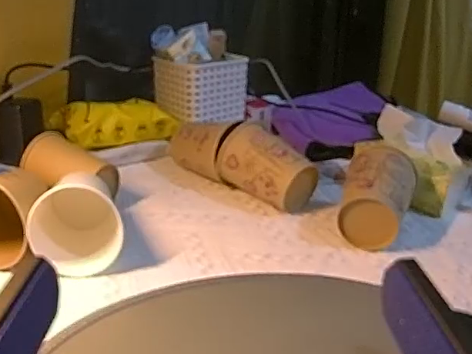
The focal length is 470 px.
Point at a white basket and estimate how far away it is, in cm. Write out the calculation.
Location: (195, 92)
Edges: (155, 90), (246, 86)
Span in pixels = sqrt((246 - 155)^2 + (90 - 86)^2) = 91 px
True span ≈ 12.1 cm
Depth = focal length * true span / span in pixels = 470 * 12.1 / 91 = 62.5 cm
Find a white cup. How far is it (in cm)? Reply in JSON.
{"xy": [75, 228], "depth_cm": 33.2}
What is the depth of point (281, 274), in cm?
34.4
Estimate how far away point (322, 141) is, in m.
0.594
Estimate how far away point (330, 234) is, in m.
0.411
